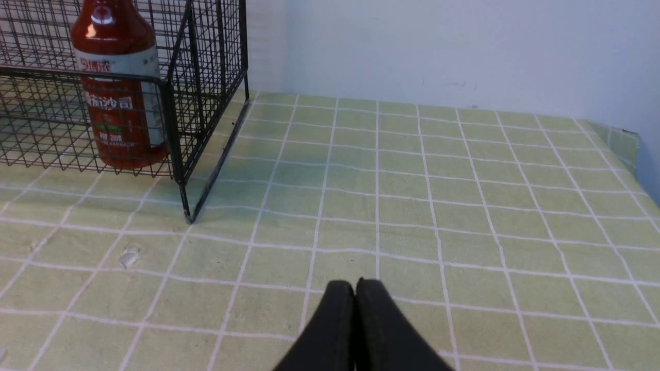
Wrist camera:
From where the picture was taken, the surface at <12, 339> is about 28.3cm away.
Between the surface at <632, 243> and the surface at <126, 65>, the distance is 40.7cm.
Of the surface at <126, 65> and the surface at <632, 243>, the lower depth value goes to the surface at <126, 65>.
